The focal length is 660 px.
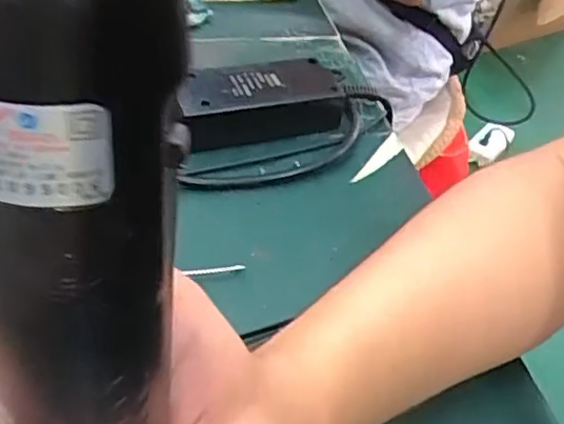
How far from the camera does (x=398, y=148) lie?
1.567 feet

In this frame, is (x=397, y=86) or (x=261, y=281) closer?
(x=261, y=281)

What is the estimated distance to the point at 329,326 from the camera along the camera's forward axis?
0.249 m

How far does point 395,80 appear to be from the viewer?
2.638 ft

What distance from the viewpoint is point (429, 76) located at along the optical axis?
842mm

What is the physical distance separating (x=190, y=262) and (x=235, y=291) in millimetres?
29

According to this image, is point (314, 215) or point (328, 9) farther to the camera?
point (328, 9)

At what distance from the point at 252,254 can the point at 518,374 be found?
149mm

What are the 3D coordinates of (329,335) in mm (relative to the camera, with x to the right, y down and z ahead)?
(18, 45, 245)

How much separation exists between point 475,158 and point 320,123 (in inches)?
50.03

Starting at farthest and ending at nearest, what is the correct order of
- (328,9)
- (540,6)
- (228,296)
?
(540,6)
(328,9)
(228,296)

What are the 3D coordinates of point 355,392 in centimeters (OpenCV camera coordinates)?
(2.6, 6.5, 24.0)

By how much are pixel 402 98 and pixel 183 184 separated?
489 mm

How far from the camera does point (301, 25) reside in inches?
22.32

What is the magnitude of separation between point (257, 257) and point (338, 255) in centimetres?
4.8

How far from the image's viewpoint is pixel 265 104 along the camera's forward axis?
1.418 ft

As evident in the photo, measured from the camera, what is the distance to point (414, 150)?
0.868m

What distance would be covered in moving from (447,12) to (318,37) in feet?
1.013

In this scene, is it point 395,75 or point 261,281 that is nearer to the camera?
point 261,281

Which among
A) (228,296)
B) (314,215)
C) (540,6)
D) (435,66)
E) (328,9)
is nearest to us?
(228,296)

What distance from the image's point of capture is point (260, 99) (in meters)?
0.432

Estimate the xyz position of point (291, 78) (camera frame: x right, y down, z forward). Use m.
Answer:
(0.007, -0.091, 0.449)

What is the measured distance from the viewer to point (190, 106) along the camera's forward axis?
418 mm
